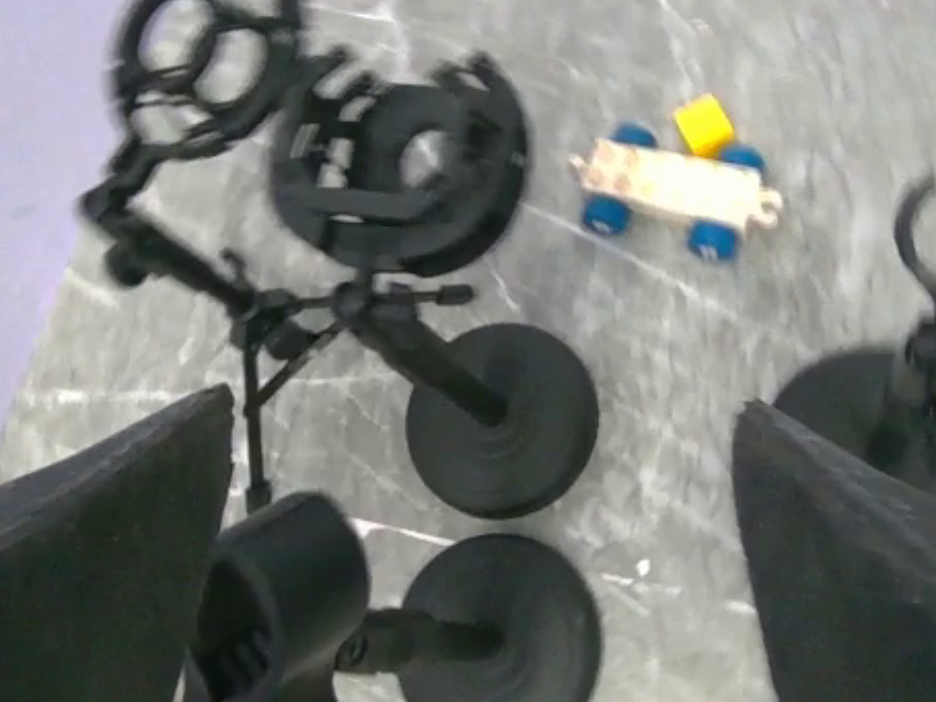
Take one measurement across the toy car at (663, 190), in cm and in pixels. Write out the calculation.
Actual size ≈ 11.4 cm
Opposite edges: (576, 173), (776, 212)
Apparent size = sqrt((776 - 576)^2 + (212 - 173)^2) = 204 px
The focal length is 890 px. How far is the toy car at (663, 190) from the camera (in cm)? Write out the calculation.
Depth = focal length * actual size / apparent size = 890 * 11.4 / 204 = 49.7 cm
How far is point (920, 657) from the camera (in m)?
0.08
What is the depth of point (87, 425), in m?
0.59
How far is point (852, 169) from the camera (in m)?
0.50
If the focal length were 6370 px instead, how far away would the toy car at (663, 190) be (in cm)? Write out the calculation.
Depth = focal length * actual size / apparent size = 6370 * 11.4 / 204 = 356.0 cm
